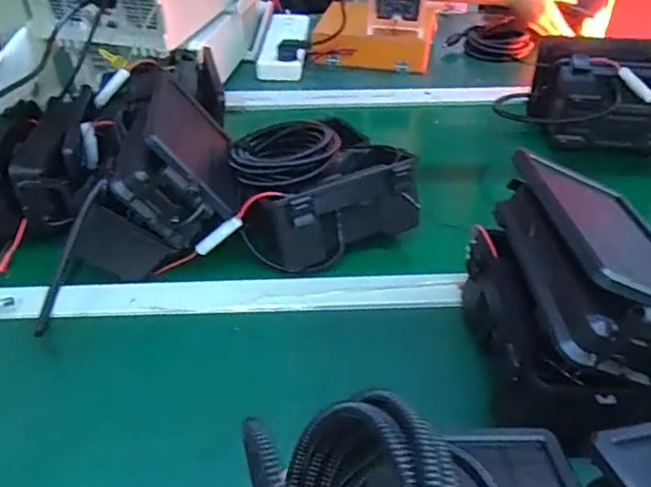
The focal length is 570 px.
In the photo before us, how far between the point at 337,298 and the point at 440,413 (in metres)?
0.15

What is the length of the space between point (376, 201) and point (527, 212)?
0.572 ft

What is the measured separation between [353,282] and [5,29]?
62.4 centimetres

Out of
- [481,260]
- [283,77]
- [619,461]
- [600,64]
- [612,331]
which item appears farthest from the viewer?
[283,77]

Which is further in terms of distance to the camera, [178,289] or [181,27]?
[181,27]

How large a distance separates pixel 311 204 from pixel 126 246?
18.5 cm

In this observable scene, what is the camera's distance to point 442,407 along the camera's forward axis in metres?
0.56

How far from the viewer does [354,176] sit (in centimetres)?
57.4

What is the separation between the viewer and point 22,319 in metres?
0.53

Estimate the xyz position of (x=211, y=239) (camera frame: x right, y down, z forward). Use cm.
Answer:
(-11.6, -0.4, 57.9)

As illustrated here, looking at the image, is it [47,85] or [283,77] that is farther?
[283,77]

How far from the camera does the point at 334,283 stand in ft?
1.88

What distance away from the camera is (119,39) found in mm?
788

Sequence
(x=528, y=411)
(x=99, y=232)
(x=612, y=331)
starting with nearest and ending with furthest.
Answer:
1. (x=612, y=331)
2. (x=528, y=411)
3. (x=99, y=232)

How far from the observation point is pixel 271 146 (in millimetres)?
646

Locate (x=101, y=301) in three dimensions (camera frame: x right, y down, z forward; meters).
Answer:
(-0.225, 0.059, 0.575)

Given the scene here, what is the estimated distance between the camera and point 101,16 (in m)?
0.77

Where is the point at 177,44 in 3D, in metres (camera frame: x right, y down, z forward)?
(-0.204, -0.275, 0.790)

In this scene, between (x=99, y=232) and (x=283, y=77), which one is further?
(x=283, y=77)

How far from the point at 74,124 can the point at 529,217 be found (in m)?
0.47

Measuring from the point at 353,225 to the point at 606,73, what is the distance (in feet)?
1.38

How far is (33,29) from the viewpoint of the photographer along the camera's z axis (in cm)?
78.9

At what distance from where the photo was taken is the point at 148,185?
0.52 metres
